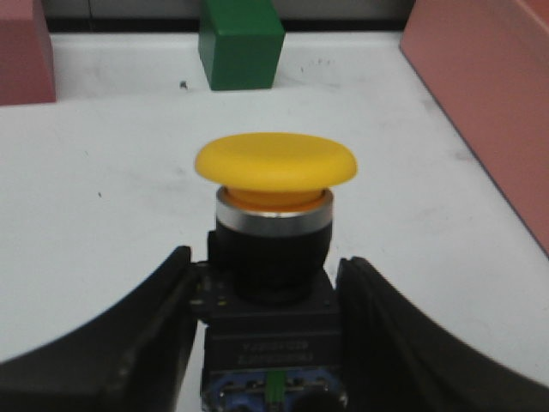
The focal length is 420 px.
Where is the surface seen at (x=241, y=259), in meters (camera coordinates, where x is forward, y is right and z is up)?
(0.105, -0.008, -0.018)

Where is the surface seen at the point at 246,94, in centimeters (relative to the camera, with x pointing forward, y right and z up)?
(31.8, -2.2, 6.9)

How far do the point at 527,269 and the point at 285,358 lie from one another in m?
0.234

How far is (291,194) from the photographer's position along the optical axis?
0.104m

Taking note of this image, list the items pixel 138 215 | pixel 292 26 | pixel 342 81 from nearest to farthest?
pixel 138 215 < pixel 342 81 < pixel 292 26

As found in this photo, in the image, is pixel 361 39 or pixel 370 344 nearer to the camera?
pixel 370 344

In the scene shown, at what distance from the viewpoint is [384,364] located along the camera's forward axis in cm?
8.5

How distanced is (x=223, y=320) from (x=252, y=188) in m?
0.033

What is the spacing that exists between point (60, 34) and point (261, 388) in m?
0.302

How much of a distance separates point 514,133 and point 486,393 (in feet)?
0.881

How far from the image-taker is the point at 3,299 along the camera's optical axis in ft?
0.648

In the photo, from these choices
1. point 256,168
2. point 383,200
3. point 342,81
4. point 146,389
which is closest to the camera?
point 146,389

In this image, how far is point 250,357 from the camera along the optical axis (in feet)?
0.339

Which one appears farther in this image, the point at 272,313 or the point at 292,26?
the point at 292,26

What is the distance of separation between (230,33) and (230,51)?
13mm

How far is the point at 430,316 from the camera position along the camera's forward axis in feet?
0.788

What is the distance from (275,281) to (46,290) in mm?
150

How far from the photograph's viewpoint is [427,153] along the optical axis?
0.321 metres

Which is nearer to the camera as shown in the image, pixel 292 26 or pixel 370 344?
pixel 370 344

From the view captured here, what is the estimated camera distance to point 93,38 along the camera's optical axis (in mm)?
315

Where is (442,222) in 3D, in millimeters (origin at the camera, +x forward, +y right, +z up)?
(284, 112, -24)

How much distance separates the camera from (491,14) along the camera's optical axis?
289 millimetres

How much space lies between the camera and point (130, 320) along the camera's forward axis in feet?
0.263
